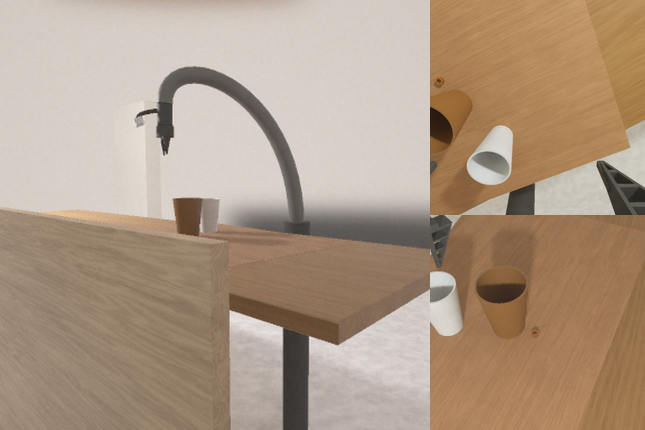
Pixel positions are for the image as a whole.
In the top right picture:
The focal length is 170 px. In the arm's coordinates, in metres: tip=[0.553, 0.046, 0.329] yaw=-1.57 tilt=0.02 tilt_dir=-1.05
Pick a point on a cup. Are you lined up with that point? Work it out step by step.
Cup: pixel (492, 162)
Spot straight below the gripper: (530, 80)
Offset right in the image ~ -0.079 m
Offset up in the image ~ -0.152 m
Image right, in the arm's axes = (cos(yaw), sin(yaw)) = (cos(-1.57), sin(-1.57)) = (0.001, -1.000)
Image up, in the arm's axes = (-sin(yaw), cos(yaw)) = (1.000, 0.001)
Move = offset right * image right + offset up * image up = -0.079 * (0.001, -1.000) + (-0.152) * (1.000, 0.001) = (-0.152, 0.079) m
Goal = tip + move = (0.553, 0.046) + (-0.152, 0.079) = (0.401, 0.125) m
Distance to move = sqrt((-0.152)**2 + 0.079**2) = 0.171 m
Lined up (within 0.02 m)? 0.171 >= 0.02, so no
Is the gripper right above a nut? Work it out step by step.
Nut: pixel (438, 82)
Spot straight below the gripper: (530, 80)
Offset right in the image ~ -0.179 m
Offset up in the image ~ -0.002 m
Image right, in the arm's axes = (cos(yaw), sin(yaw)) = (cos(-1.57), sin(-1.57)) = (0.001, -1.000)
Image up, in the arm's axes = (-sin(yaw), cos(yaw)) = (1.000, 0.001)
Move = offset right * image right + offset up * image up = -0.179 * (0.001, -1.000) + (-0.002) * (1.000, 0.001) = (-0.002, 0.179) m
Goal = tip + move = (0.553, 0.046) + (-0.002, 0.179) = (0.551, 0.225) m
Distance to move = sqrt((-0.002)**2 + 0.179**2) = 0.179 m
Lined up (within 0.02 m)? 0.179 >= 0.02, so no
